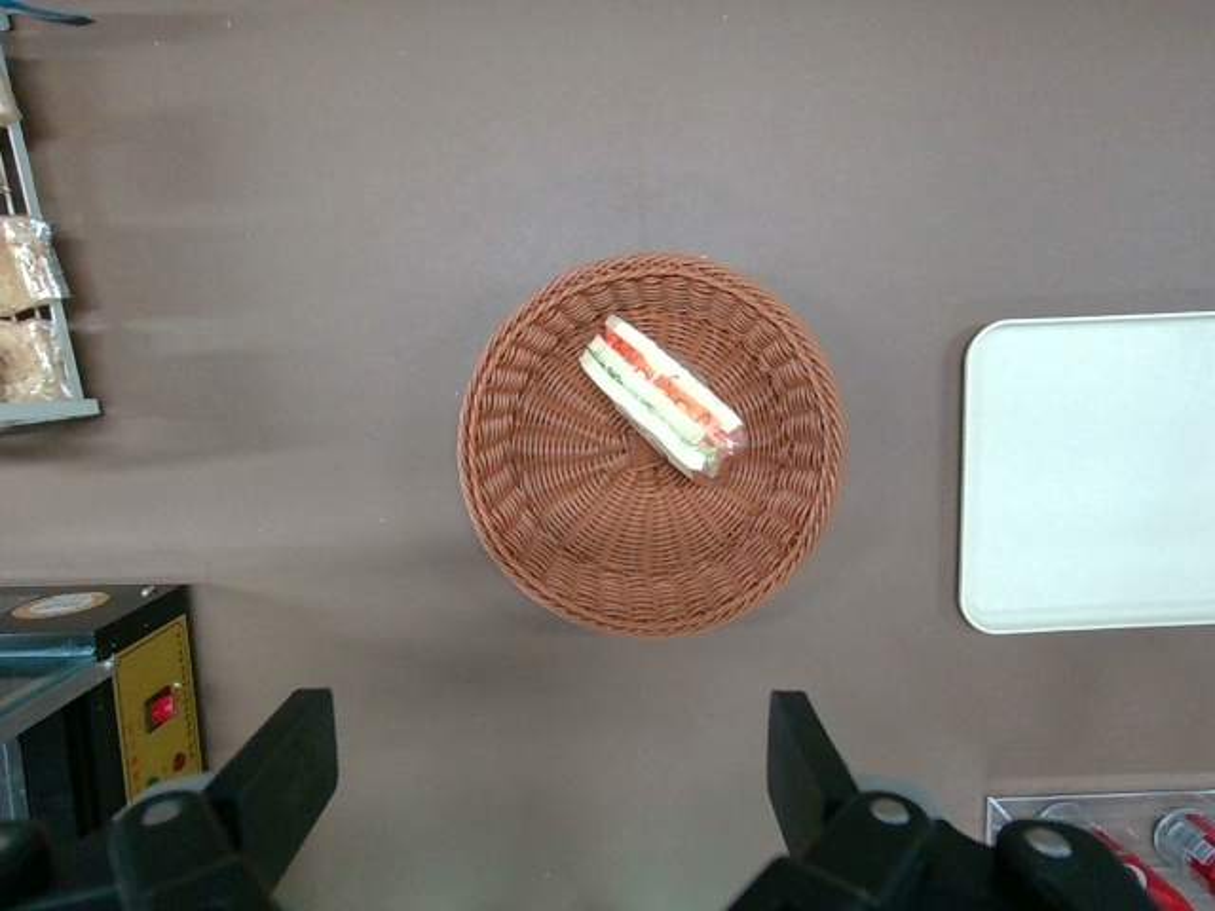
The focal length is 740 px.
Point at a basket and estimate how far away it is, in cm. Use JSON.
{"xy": [627, 549], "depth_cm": 61.4}
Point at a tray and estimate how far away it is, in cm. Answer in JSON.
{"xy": [1090, 409], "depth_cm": 61.1}
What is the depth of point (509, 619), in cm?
63.5
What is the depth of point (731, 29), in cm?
57.1
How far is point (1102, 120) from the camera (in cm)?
58.2
